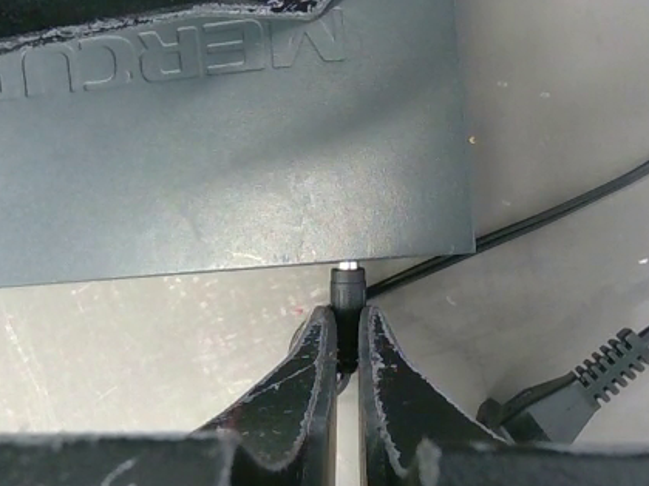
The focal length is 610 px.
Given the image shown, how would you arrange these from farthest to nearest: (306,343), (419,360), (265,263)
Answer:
(419,360)
(265,263)
(306,343)

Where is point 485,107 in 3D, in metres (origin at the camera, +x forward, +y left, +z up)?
(0.147, -0.040, 0.034)

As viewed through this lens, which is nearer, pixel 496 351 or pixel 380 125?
pixel 380 125

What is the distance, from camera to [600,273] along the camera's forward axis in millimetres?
147

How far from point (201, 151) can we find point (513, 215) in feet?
0.252

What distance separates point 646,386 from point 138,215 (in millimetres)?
130

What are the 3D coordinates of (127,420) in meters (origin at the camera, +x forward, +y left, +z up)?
(0.173, 0.055, -0.050)

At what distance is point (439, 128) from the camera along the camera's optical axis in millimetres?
126

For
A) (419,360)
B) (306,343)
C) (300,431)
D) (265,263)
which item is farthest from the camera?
(419,360)

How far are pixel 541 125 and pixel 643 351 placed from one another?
5.8cm

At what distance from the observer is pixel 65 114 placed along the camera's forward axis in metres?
0.139

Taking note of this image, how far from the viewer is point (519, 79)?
0.145 metres

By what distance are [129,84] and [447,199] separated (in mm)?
75

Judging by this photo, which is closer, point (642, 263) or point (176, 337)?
point (642, 263)

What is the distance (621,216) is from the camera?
14.4 cm

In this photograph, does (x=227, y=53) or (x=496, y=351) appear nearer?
(x=227, y=53)

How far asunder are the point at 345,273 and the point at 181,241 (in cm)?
3.7

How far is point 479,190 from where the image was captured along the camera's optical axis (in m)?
0.150

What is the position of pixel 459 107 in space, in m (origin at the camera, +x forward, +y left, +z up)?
(0.126, -0.029, 0.029)

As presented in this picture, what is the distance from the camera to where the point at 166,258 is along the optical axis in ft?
0.449

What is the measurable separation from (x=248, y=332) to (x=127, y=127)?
0.061 meters

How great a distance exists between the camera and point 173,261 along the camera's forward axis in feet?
0.448

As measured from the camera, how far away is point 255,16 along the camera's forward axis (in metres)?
0.131
